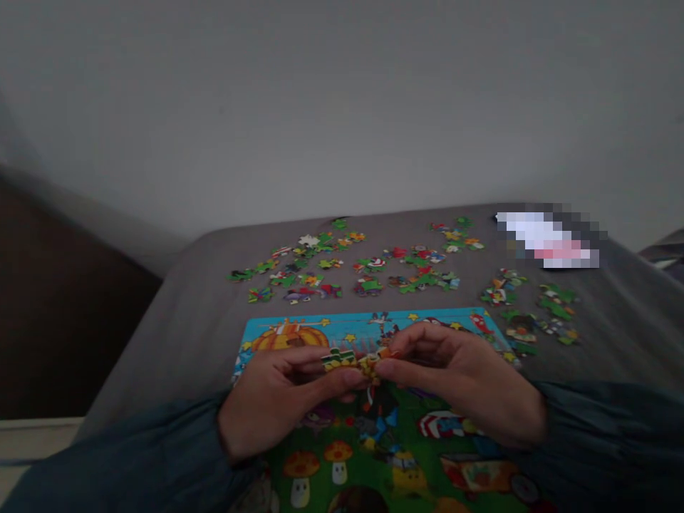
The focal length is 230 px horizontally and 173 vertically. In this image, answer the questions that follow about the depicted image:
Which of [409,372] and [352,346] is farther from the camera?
[352,346]

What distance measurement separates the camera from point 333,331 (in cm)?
27.5

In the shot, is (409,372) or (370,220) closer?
(409,372)

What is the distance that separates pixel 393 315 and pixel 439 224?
24.6cm

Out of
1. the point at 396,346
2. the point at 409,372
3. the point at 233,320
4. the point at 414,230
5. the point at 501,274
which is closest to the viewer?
the point at 409,372

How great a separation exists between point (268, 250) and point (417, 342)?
28.7 centimetres

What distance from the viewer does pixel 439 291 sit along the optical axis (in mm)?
314

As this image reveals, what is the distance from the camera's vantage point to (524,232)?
1.250 feet

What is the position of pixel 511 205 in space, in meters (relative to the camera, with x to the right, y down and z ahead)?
(0.333, -0.134, 0.466)

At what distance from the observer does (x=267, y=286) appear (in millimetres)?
330

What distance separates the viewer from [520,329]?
0.270 m

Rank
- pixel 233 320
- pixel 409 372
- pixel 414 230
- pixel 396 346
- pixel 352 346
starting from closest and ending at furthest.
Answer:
pixel 409 372, pixel 396 346, pixel 352 346, pixel 233 320, pixel 414 230

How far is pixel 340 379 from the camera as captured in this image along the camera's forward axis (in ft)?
0.571

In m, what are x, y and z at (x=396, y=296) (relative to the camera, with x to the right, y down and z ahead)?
(0.072, 0.072, 0.312)

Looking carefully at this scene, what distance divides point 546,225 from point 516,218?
1.73 inches

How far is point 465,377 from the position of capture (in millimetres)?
165

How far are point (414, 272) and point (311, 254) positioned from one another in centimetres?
16.6

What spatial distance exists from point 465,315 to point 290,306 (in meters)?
0.222

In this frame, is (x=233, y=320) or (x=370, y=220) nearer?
(x=233, y=320)

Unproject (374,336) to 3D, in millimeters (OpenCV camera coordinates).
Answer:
(37, 124, 267)

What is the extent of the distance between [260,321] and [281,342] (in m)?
0.046

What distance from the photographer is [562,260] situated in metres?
0.343

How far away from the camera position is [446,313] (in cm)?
29.0
